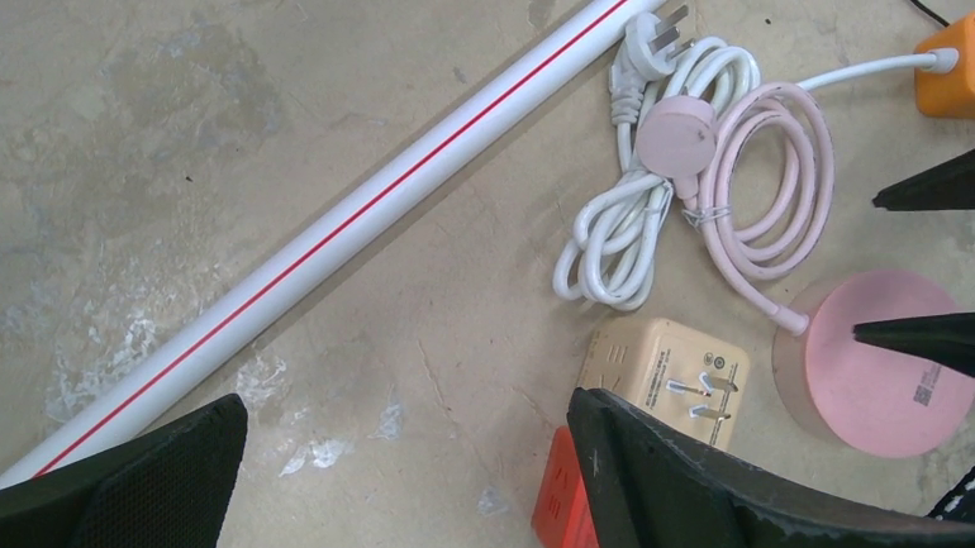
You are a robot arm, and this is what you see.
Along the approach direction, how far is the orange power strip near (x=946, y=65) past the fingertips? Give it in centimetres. ~22.5 cm
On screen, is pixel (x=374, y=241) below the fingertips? No
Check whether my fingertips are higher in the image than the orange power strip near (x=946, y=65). No
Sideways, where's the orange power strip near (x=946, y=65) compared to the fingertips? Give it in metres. Right: 0.292 m
